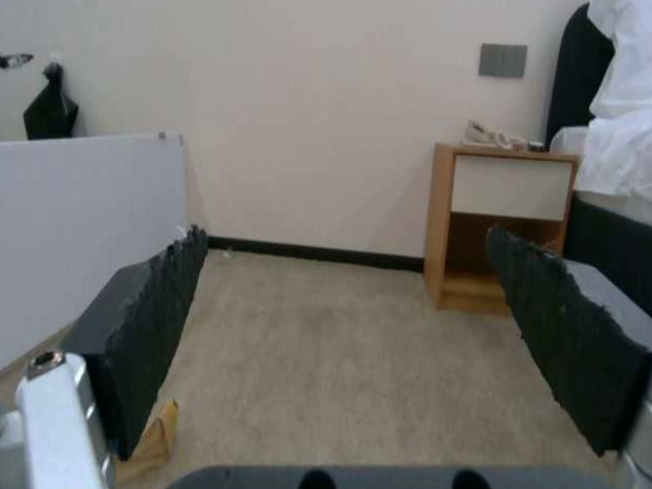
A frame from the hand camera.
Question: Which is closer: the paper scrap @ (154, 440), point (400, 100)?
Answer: The paper scrap @ (154, 440)

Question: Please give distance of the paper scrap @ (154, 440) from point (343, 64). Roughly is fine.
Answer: 122 cm

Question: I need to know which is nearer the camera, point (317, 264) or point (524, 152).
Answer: Point (524, 152)

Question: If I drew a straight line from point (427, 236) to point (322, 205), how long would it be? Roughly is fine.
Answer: 47 cm

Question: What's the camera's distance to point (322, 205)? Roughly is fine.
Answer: 156 cm

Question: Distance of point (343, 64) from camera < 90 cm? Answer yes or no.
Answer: No

